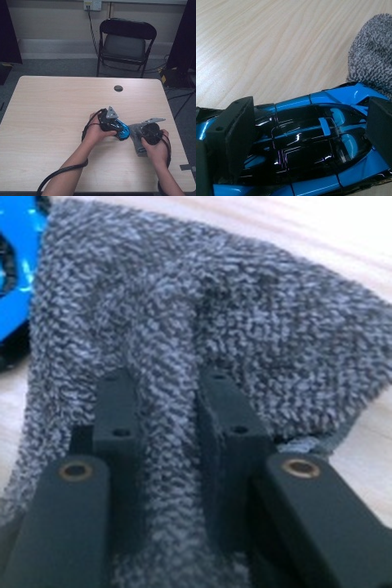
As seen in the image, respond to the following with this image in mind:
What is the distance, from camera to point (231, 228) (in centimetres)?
14.7

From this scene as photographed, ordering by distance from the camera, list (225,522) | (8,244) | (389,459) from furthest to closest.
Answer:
(389,459) → (8,244) → (225,522)

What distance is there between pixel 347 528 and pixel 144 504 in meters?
0.034

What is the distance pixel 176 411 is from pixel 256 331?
2.6 cm

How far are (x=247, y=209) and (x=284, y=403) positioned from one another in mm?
88

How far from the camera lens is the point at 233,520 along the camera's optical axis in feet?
0.248

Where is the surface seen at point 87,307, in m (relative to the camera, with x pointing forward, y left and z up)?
(0.090, 0.023, 0.018)

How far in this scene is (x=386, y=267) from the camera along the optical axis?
0.500ft

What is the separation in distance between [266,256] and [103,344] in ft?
0.130

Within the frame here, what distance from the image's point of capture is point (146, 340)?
0.284ft

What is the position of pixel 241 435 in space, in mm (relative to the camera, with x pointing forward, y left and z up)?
(72, -7, -7)

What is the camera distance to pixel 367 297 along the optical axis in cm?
9.5

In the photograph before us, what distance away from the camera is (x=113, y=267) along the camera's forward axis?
0.091m

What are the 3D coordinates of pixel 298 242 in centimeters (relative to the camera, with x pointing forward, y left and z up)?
(15.0, -3.4, 5.1)

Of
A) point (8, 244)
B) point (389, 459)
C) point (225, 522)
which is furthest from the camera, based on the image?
point (389, 459)

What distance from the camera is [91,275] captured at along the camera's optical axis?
0.297 feet

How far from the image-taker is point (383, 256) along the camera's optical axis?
15.4 cm

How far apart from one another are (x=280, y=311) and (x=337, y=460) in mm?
55

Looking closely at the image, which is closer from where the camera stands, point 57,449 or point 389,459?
point 57,449

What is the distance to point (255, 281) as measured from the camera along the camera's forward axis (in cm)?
9.2

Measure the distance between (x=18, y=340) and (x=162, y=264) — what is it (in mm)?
48

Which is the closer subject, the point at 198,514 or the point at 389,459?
the point at 198,514
